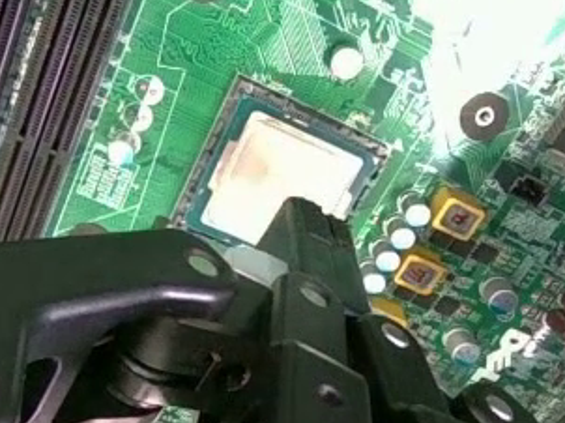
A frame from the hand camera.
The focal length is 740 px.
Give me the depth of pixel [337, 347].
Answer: Approx. 109 millimetres.
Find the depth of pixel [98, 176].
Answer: Approx. 190 millimetres.
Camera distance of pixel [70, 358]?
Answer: Approx. 96 millimetres.
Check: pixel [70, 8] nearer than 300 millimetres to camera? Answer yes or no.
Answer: Yes.
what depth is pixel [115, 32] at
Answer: Approx. 173 millimetres.
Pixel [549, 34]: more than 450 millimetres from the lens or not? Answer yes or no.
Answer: No.
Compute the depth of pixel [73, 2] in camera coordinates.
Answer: Approx. 167 millimetres.
